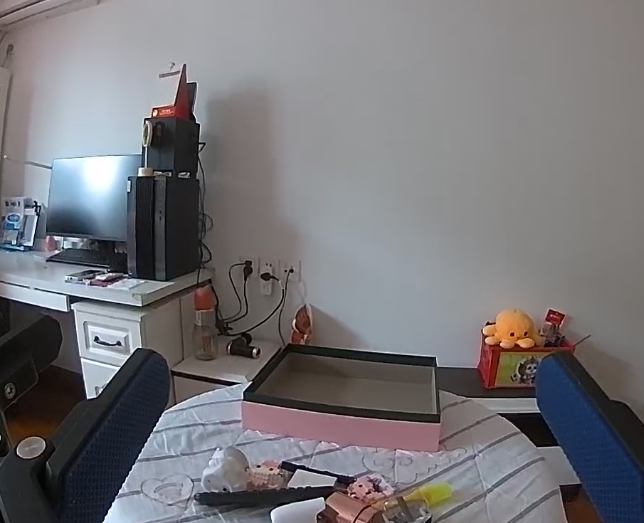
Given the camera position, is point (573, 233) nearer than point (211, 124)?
Yes

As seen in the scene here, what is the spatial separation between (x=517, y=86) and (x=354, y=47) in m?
0.677

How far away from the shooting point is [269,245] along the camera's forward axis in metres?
1.753

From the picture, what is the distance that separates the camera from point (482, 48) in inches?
59.59

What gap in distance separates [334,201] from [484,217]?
1.915 feet

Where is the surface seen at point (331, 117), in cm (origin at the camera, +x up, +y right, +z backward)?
(56.0, 3.3, -165.3)

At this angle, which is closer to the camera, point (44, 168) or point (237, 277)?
point (237, 277)

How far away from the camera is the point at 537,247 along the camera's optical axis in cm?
156.5

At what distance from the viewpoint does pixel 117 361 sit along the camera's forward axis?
52.18 inches

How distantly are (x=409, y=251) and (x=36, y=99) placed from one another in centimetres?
211.2

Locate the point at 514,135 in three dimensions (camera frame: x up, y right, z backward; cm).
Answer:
(48.2, 74.2, -153.4)

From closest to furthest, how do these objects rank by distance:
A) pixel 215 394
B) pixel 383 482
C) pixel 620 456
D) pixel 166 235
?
pixel 620 456 < pixel 383 482 < pixel 215 394 < pixel 166 235

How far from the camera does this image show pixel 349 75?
1622 mm

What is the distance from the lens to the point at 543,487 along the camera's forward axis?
442mm

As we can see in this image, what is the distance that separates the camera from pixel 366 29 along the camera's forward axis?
158.9 cm

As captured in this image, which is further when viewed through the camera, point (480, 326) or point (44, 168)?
point (44, 168)

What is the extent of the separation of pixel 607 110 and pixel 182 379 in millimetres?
1951

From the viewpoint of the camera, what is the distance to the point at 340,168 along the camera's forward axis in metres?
1.668

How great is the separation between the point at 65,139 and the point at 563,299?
243.4 centimetres

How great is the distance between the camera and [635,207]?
1.466 meters

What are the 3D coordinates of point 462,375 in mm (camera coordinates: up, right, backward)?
(-444, 534, -1588)

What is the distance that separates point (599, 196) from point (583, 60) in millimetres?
576

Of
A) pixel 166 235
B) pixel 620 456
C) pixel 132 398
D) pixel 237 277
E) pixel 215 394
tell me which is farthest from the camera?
pixel 237 277
